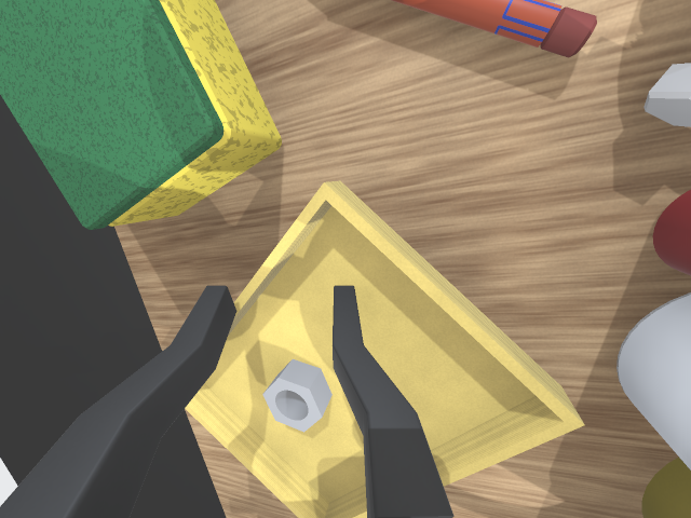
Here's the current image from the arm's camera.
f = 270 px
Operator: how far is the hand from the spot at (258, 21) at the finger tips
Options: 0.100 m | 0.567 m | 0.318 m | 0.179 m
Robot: 0.100 m
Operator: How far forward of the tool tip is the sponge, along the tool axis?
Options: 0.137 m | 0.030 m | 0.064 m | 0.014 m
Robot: 0.014 m
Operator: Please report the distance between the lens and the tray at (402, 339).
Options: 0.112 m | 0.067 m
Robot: 0.112 m
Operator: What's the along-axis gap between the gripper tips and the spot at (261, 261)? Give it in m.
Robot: 0.022 m.
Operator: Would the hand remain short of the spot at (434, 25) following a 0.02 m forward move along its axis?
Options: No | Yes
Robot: Yes
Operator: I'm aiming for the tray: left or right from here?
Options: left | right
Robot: right
